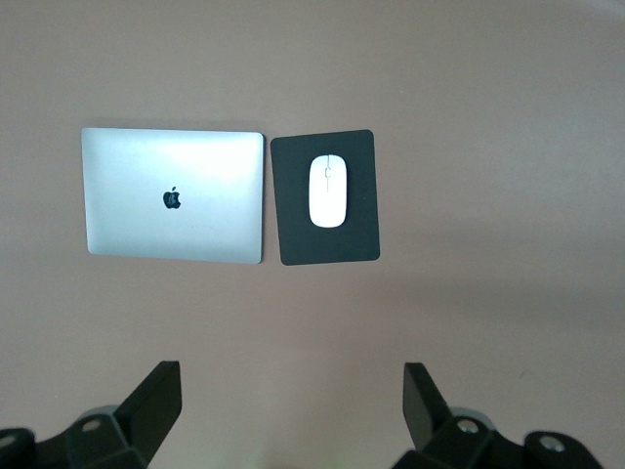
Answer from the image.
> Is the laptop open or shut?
It's shut.
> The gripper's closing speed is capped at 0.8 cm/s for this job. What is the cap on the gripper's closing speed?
The gripper's closing speed is capped at 0.8 cm/s.
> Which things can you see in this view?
I can see a silver laptop, a white mouse, a dark mouse pad and two black gripper parts on a plain pale surface.
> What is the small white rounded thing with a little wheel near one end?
It is a white computer mouse.
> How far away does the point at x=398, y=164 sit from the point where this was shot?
598 millimeters
